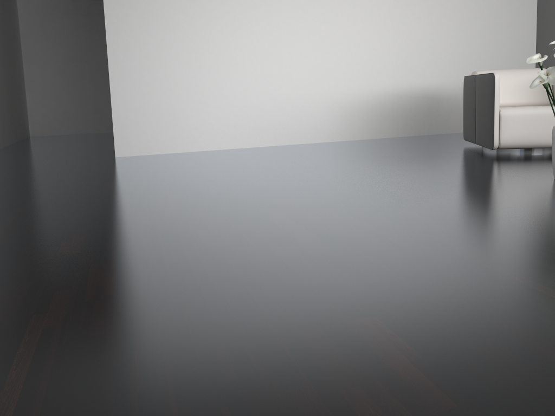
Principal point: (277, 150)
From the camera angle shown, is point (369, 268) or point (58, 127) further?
point (58, 127)

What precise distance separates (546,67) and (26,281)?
8.18m

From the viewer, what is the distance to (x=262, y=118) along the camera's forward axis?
16.7 ft

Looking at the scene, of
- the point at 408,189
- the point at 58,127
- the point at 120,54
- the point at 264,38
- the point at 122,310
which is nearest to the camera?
the point at 122,310

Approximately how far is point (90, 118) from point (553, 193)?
753cm

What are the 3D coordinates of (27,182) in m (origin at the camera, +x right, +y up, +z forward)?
(-1.77, -0.22, 3.38)

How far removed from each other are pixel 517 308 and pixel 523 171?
2129mm

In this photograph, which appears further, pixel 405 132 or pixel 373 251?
pixel 405 132

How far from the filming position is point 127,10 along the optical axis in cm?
457

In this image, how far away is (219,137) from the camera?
16.3 ft

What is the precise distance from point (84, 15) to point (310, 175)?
649 cm

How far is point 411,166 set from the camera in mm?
3469

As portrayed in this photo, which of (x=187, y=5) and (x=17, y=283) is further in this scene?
(x=187, y=5)

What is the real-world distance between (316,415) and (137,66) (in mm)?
4281

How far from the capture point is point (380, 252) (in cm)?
164

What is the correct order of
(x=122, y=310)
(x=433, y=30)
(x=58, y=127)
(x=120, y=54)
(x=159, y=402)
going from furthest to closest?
(x=58, y=127) → (x=433, y=30) → (x=120, y=54) → (x=122, y=310) → (x=159, y=402)

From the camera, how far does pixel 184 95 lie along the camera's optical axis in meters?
4.81

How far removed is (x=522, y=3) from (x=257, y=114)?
373 centimetres

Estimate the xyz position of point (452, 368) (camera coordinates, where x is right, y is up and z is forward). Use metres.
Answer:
(0.35, -0.43, 0.94)

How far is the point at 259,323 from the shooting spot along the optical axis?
1159mm

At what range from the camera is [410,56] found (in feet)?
18.3

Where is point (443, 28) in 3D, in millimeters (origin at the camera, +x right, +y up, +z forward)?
(1976, 1456, 5676)

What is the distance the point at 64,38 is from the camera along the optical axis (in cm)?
803
